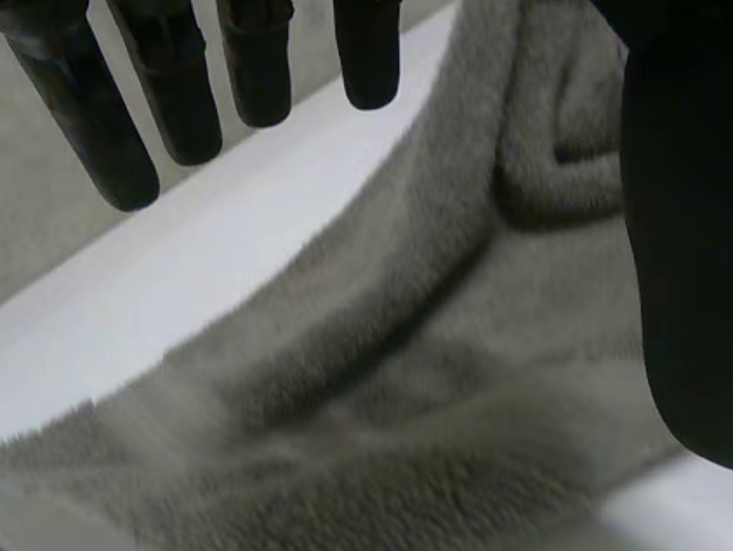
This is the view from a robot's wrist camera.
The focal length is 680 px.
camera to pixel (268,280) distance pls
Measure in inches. ~19.2 in
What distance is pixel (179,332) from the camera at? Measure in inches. ~20.3 in
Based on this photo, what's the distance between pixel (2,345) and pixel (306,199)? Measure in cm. ~30.2 cm
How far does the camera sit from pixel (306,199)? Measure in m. ~0.602 m
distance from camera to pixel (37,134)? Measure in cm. ~67.4 cm
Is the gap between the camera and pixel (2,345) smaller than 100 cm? yes
